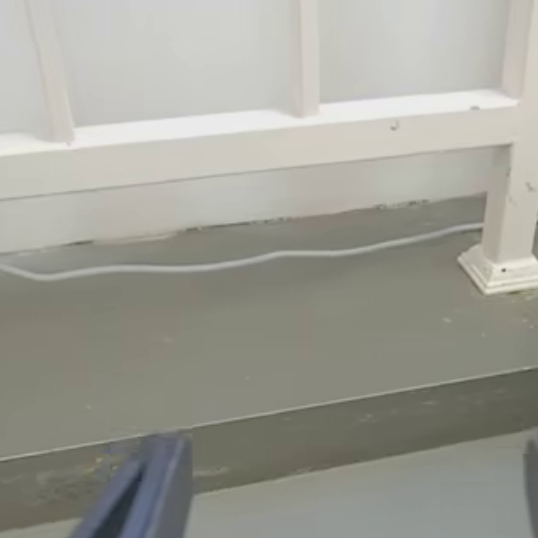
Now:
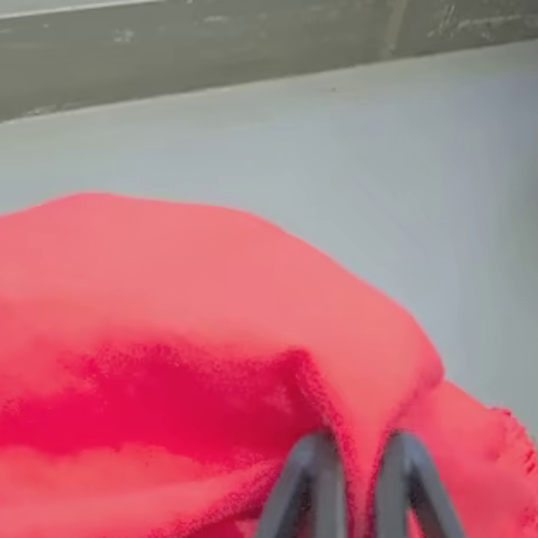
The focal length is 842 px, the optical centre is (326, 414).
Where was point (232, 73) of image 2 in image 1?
[439, 438]
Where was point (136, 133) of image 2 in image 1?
[367, 485]
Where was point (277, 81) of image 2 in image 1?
[473, 443]
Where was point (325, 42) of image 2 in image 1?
[510, 413]
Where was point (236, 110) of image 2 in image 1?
[442, 466]
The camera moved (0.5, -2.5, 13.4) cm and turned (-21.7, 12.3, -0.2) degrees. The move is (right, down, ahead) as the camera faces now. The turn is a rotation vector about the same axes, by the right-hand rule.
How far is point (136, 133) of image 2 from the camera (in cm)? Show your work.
Same point in image 1: (367, 485)
Lens distortion: small
Without the rotation = (367, 485) rotated by (21.7, -12.3, 0.2) degrees = (181, 156)
Shift in x = 181 - 136 = 45 px
Pixels from centre = 181 - 326 = -145 px
Depth = (focal length * move right - pixels from centre * move ahead) / shift = (842 * 0.5 - (-145) * 13.4) / 45 = (421 - (-1943)) / 45 = 2364 / 45 = 52.5 cm
